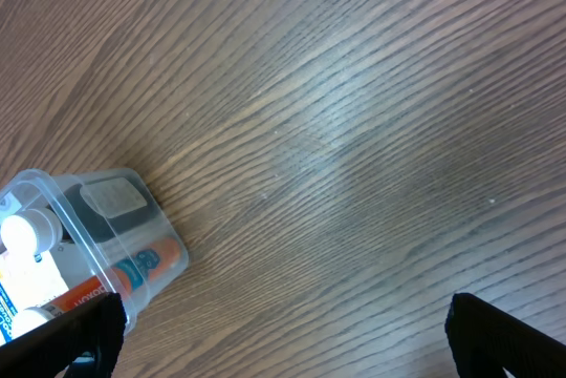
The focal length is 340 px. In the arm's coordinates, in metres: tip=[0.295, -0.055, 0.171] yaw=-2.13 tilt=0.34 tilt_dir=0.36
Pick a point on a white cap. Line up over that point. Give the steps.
White cap: at (30, 229)
Going straight down, the gripper lands at: (345, 183)
Gap right in the picture ~ -0.184 m
Gap up in the picture ~ -0.019 m
Picture right, in the arm's axes = (cos(yaw), sin(yaw)) = (cos(-2.13), sin(-2.13)) = (-0.531, -0.848)
Picture up, in the arm's axes = (-sin(yaw), cos(yaw)) = (0.848, -0.531)
Move = gap right * picture right + gap up * picture up = -0.184 * (-0.531, -0.848) + (-0.019) * (0.848, -0.531) = (0.082, 0.166) m
New position = tip + move = (0.295, -0.055) + (0.082, 0.166) = (0.377, 0.111) m
Distance to move = sqrt(0.082**2 + 0.166**2) = 0.185 m
Lined up to begin with (within 0.02 m)? 0.185 >= 0.02, so no
